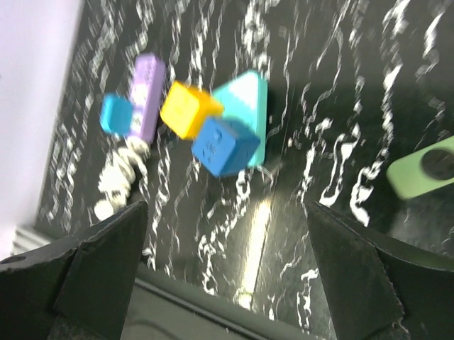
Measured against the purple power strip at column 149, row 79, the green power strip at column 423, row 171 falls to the right in the image.
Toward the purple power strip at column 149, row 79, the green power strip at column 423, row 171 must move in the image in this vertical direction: up.
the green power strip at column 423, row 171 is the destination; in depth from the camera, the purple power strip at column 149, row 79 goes closer
